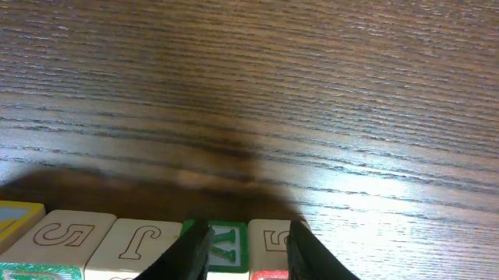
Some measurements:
Q1. Suppose a robot must pull the yellow-framed block at (21, 214), not push it, so it ends up further off-centre in the image. Which side of the yellow-framed block at (21, 214) should the gripper hold, right or left?
A1. left

Q2. Suppose the green block at (229, 248) leans over sideways onto the yellow-framed block at (21, 214). Which side of the green block at (229, 248) should be propped, left or right, camera's view?
A2. left

